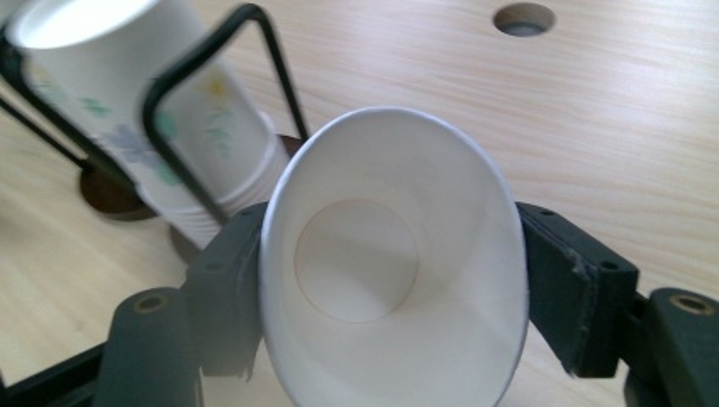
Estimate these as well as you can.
**Question:** distance the surface at (212, 212) and the surface at (95, 224)
A) 15.3 centimetres
B) 25.2 centimetres
C) 41.7 centimetres
D) 68.9 centimetres
**Answer:** A) 15.3 centimetres

**Question:** depth check: the surface at (212, 212) vs the surface at (95, 224), which is farther
A) the surface at (212, 212)
B) the surface at (95, 224)
**Answer:** B) the surface at (95, 224)

**Question:** What's the distance from my viewpoint to the surface at (397, 204)?
A) 12.4 centimetres
B) 7.7 centimetres
**Answer:** A) 12.4 centimetres

**Question:** the camera and the surface at (684, 73) less than 15 centimetres apart?
A) Yes
B) No
**Answer:** B) No

**Question:** I'm trying to figure out if the surface at (368, 331) or the surface at (336, 389) is closer to the camera. Which?
A) the surface at (336, 389)
B) the surface at (368, 331)
**Answer:** A) the surface at (336, 389)

